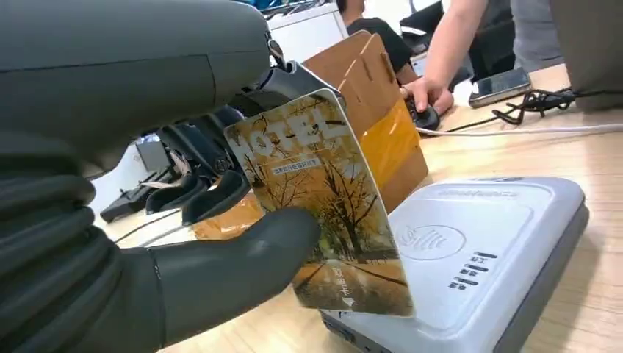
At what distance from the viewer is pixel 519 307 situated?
0.141 metres

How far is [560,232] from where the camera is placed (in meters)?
0.168

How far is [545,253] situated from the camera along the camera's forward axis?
158 mm

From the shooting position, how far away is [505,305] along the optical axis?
0.138 m

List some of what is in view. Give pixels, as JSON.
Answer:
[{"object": "grey card reader", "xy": [478, 251]}, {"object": "hotel card", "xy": [324, 207]}]
